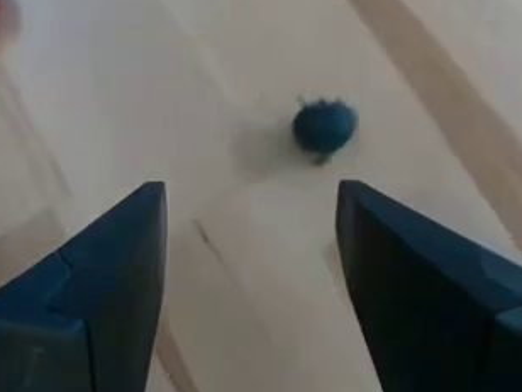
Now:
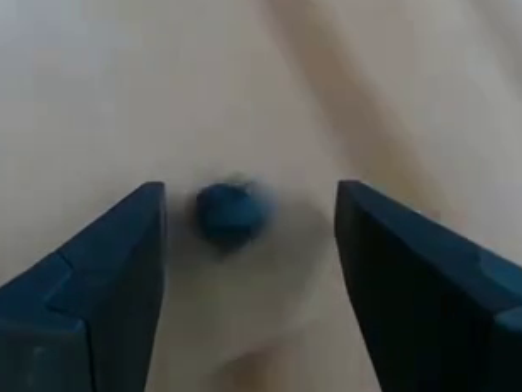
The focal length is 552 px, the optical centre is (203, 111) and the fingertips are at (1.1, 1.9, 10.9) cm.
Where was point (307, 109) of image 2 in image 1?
[372, 43]
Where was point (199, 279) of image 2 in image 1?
[304, 179]
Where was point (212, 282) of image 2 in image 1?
[316, 181]
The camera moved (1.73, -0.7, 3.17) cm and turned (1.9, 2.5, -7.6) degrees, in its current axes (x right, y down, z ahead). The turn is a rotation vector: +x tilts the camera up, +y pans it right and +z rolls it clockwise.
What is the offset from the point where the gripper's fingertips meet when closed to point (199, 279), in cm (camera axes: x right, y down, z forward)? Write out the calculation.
Match in image 1: (304, 179)
Lens distortion: small
Without the rotation = (304, 179) rotated by (-1.9, -2.5, 7.6) degrees = (269, 208)
Disparity in y = 208 - 279 = -71 px
Pixels from centre = 208 - 111 = 97 px
Depth = (focal length * move down - pixels from centre * move ahead) / disparity = (552 * (-0.7) - 97 * 3.17) / (-71) = (-386.4 - 307.49) / (-71) = -693.89 / (-71) = 9.8 cm
Right of the camera = (x - centre x) * depth / focal length = (199 - 203) * 9.8 / 552 = -0.1 cm
Down from the camera = (y - centre y) * depth / focal length = (279 - 111) * 9.8 / 552 = 3.0 cm
From the fingertips = (right, down, depth) - fingertips = (-0.1, 3.0, 9.8) - (1.1, 1.9, 10.9) = (-1.2, 1.1, -1.1) cm
Is that point where the fingertips would close? yes
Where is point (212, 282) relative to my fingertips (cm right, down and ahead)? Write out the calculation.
Match in image 1: (316, 181)
Lens distortion: small
Without the rotation = (316, 181) rotated by (-1.9, -2.5, 7.6) degrees = (280, 212)
Disparity in y = 212 - 282 = -70 px
Pixels from centre = 212 - 111 = 101 px
Depth = (focal length * move down - pixels from centre * move ahead) / disparity = (552 * (-0.7) - 101 * 3.17) / (-70) = (-386.4 - 320.17) / (-70) = -706.57 / (-70) = 10.1 cm
Right of the camera = (x - centre x) * depth / focal length = (212 - 203) * 10.1 / 552 = 0.2 cm
Down from the camera = (y - centre y) * depth / focal length = (282 - 111) * 10.1 / 552 = 3.1 cm
From the fingertips = (right, down, depth) - fingertips = (0.2, 3.1, 10.1) - (1.1, 1.9, 10.9) = (-0.9, 1.2, -0.8) cm
Is that point where the fingertips would close? yes
